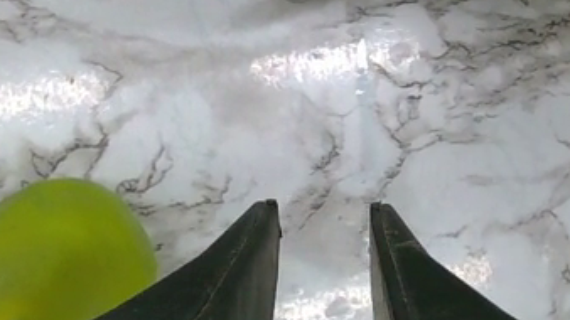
Input: Is the statement 'the green fruit at (51, 256) is to the left of the gripper, as the camera sees it' false or true?
Output: true
Input: Which side of centre, right or left, is the only one the green fruit at (51, 256) is present in?
Output: left
